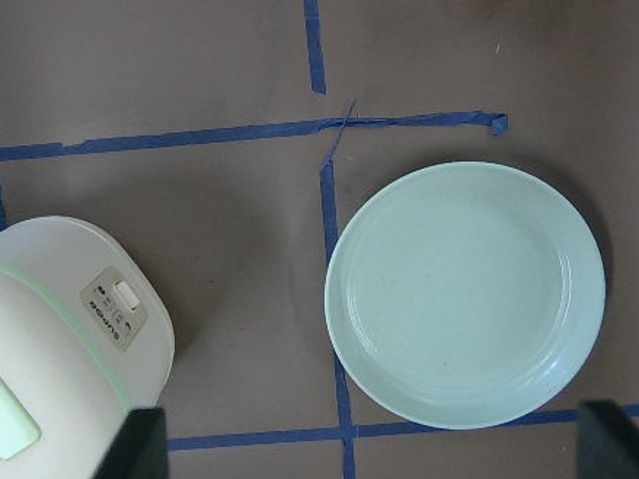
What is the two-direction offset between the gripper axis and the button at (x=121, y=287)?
Left: 13.9 cm and down: 3.9 cm
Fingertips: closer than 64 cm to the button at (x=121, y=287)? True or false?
True
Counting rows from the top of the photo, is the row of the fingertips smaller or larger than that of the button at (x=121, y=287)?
Larger
